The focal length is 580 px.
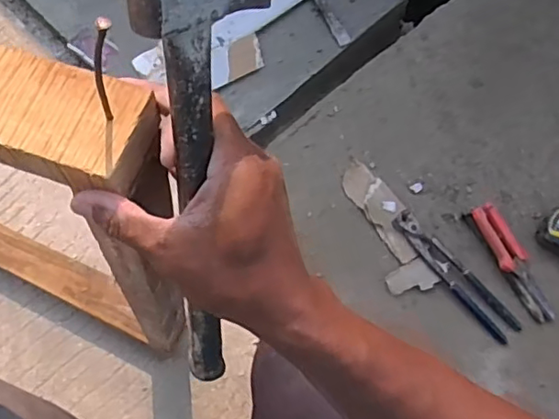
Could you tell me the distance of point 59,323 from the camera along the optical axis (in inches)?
32.34

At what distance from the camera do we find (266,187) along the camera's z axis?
296mm

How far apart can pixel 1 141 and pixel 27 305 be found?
1.992 feet

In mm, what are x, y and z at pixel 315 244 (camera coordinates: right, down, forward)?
(53, 53, 918)

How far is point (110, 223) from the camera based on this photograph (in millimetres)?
293

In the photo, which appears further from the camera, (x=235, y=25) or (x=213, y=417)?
(x=235, y=25)

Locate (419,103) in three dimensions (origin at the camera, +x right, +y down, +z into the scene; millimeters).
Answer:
(223, -173, 964)

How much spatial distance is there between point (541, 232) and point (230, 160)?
736mm

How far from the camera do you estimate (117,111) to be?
0.30m

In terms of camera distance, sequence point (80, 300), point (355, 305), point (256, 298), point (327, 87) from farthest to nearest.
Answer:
point (327, 87) > point (355, 305) > point (80, 300) > point (256, 298)

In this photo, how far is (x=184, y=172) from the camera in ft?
0.96

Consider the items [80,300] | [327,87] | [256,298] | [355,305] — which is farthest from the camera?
[327,87]

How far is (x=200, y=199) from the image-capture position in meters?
0.29

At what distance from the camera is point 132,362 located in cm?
80.9

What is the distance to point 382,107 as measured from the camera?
961 mm

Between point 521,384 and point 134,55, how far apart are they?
771 millimetres

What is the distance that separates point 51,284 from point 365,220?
47.2 centimetres

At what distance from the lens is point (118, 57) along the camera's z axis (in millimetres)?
976

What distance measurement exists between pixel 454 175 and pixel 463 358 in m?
0.28

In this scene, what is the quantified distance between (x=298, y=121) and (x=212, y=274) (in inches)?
27.73

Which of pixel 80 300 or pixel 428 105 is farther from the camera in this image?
pixel 428 105

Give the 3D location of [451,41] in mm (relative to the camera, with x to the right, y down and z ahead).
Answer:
(285, -283, 999)

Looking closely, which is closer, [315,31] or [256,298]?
[256,298]
